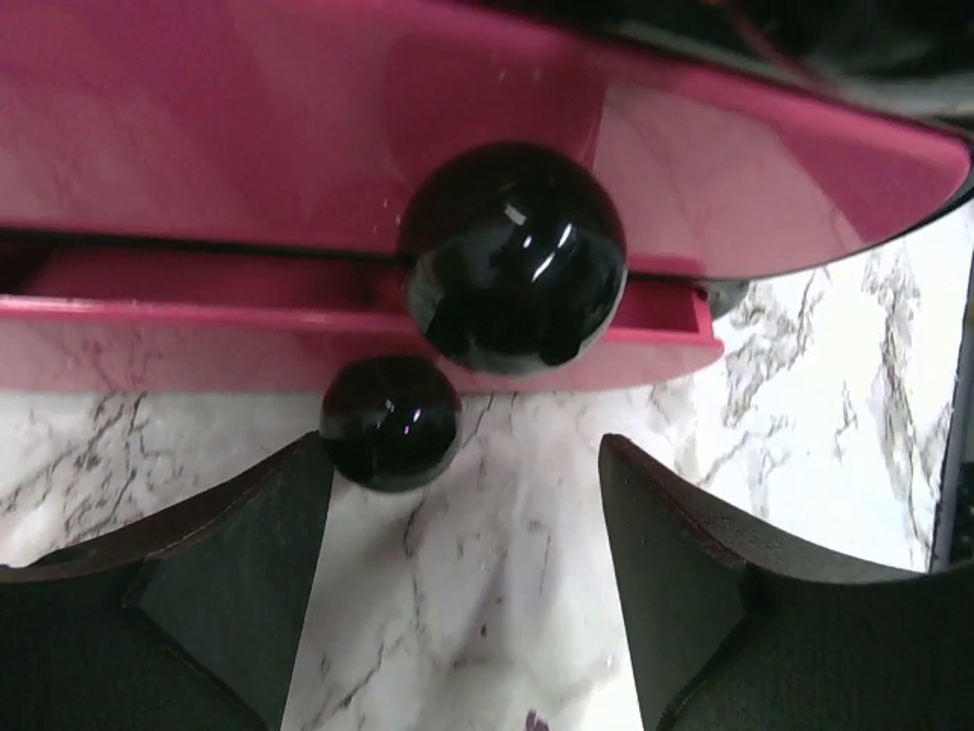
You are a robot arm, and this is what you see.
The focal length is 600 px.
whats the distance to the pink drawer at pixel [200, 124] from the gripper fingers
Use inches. Approximately 3.9 in
